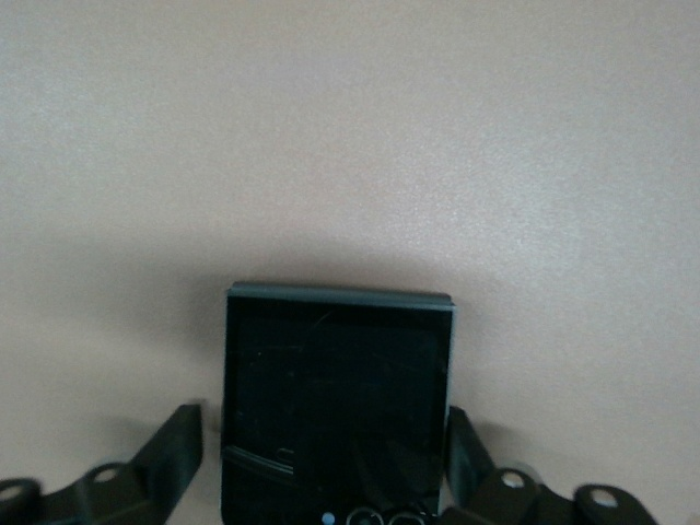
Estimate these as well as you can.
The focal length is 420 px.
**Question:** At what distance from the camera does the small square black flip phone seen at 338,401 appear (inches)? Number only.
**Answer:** 5.1

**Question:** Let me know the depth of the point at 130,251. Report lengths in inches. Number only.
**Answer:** 6.0

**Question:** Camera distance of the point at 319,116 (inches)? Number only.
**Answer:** 5.7

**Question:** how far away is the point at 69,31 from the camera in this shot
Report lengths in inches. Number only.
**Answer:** 6.0

